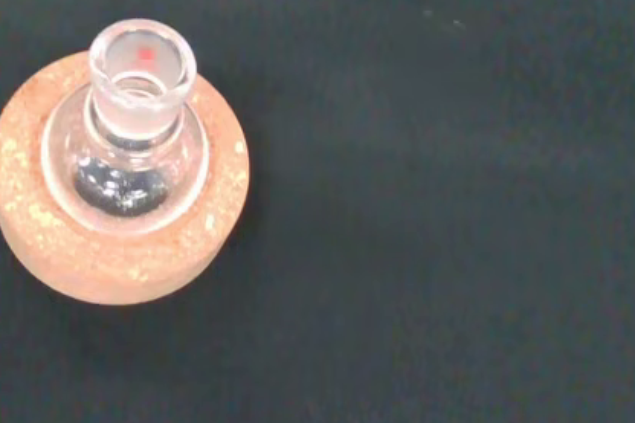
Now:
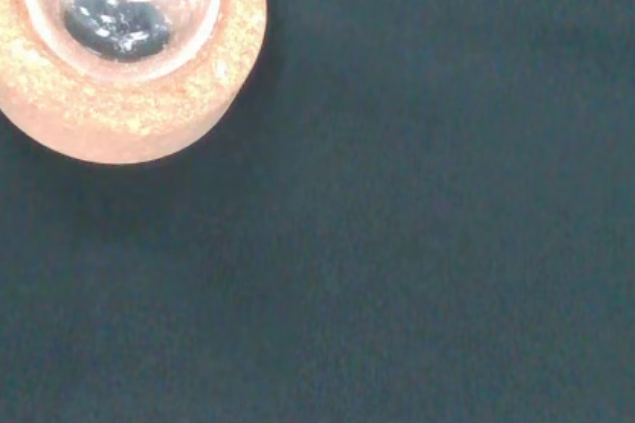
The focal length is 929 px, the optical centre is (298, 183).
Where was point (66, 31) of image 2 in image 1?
[76, 193]
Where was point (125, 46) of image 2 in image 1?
[127, 203]
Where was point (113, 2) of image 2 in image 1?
[116, 173]
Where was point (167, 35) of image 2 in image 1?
[163, 193]
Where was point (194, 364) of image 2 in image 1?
out of view
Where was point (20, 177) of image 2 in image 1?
[35, 319]
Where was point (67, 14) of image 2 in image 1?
[77, 181]
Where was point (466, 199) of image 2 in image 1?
[433, 327]
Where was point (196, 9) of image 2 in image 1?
[188, 171]
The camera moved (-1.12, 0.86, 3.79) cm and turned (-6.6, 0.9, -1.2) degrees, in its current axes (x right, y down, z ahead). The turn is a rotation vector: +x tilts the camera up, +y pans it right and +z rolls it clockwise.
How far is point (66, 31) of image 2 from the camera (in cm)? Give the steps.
Match in image 1: (76, 193)
Lens distortion: small
Corrected for the turn = (76, 193) rotated by (6.6, -0.9, 1.2) degrees = (60, 81)
Shift in y = 81 - 31 = 50 px
Pixels from centre = 81 - 183 = -102 px
Depth = (focal length * move down - pixels from centre * move ahead) / shift = (929 * 0.86 - (-102) * 3.79) / 50 = (798.94 - (-386.58)) / 50 = 1185.52 / 50 = 23.7 cm
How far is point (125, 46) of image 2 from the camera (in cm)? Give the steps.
Match in image 1: (127, 203)
Lens distortion: small
Corrected for the turn = (127, 203) rotated by (6.6, -0.9, 1.2) degrees = (112, 92)
Shift in y = 92 - 46 = 46 px
Pixels from centre = 92 - 183 = -91 px
Depth = (focal length * move down - pixels from centre * move ahead) / shift = (929 * 0.86 - (-91) * 3.79) / 46 = (798.94 - (-344.89)) / 46 = 1143.83 / 46 = 24.9 cm
